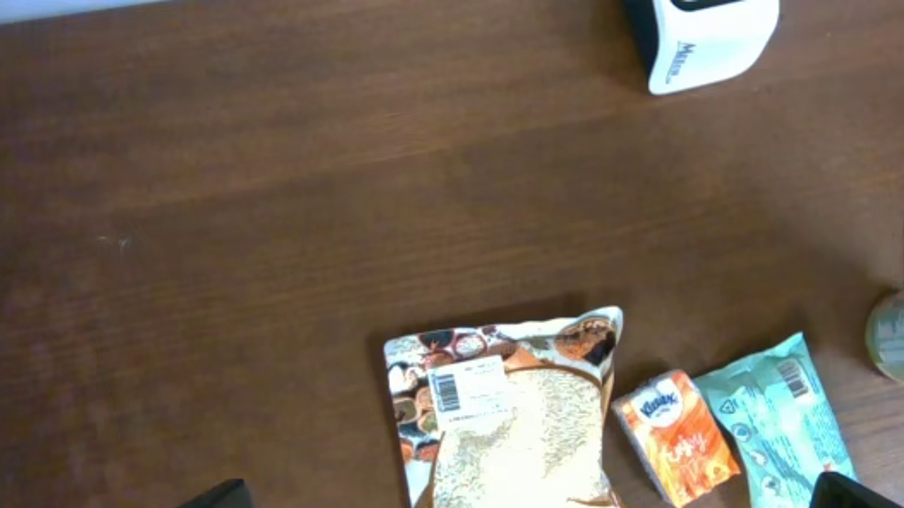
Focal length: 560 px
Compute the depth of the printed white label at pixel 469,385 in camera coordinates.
35.7 centimetres
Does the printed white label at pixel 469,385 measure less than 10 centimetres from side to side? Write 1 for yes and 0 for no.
1
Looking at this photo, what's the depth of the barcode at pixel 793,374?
35.9 centimetres
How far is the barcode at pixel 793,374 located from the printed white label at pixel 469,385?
20.9 centimetres
